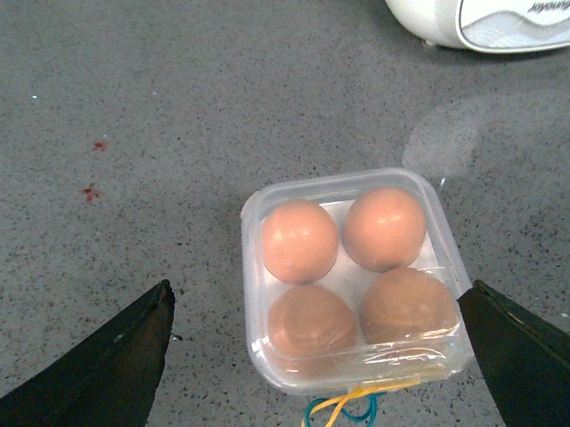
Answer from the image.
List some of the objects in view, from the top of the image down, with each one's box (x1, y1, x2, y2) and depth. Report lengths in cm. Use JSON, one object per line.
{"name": "white plastic appliance", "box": [386, 0, 570, 53], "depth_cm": 26.2}
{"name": "clear plastic container", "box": [241, 168, 474, 395], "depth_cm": 15.7}
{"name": "orange ball", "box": [343, 187, 426, 272], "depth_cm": 16.8}
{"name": "orange ball", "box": [262, 199, 338, 285], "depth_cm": 16.6}
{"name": "yellow rubber band", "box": [311, 380, 420, 427], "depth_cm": 14.7}

